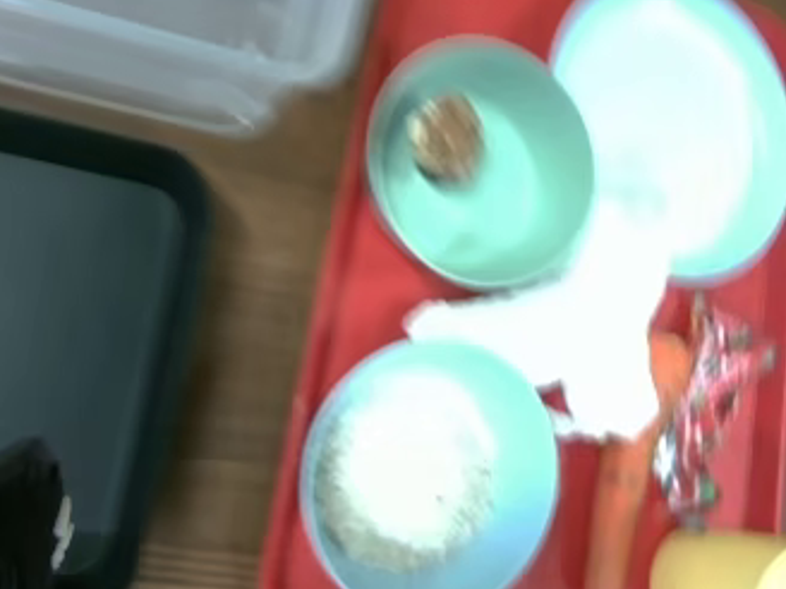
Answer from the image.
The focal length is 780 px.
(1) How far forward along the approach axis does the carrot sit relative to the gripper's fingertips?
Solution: Something like 225 mm.
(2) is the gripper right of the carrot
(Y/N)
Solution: N
